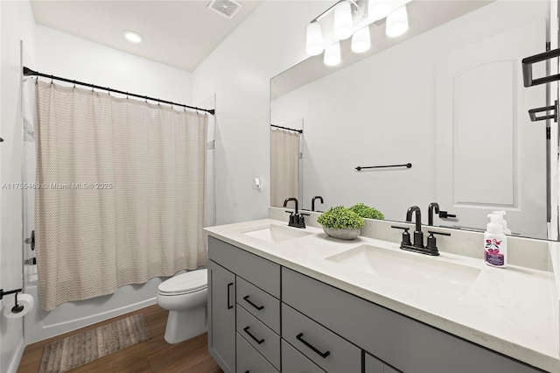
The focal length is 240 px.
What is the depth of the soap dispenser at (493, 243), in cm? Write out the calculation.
Opposite edges: (495, 213), (495, 267)
Actual span ≈ 18.5 cm
Span in the image = 267 − 213 = 54 px
Distance from the camera = focal length × actual span / span in the image = 240 × 18.5 / 54 = 82.2 cm
